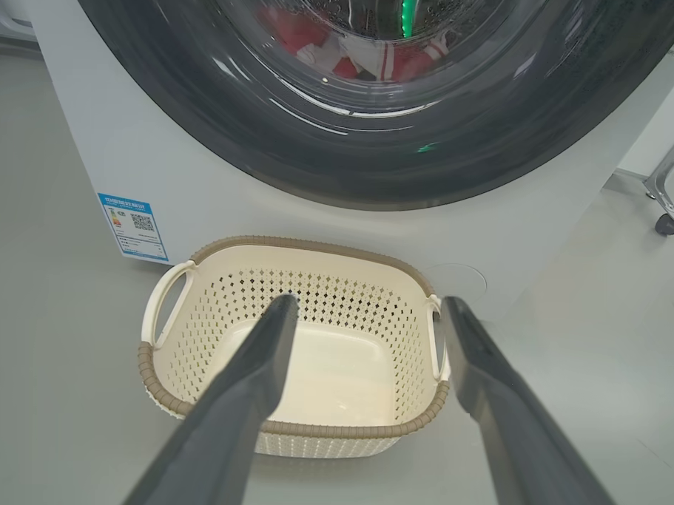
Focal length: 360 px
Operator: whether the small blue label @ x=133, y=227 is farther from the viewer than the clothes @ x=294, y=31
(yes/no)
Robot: yes
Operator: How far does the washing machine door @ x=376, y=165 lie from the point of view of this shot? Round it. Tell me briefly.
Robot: Maybe 35 cm.
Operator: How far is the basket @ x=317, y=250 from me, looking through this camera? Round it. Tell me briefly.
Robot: 47 cm.
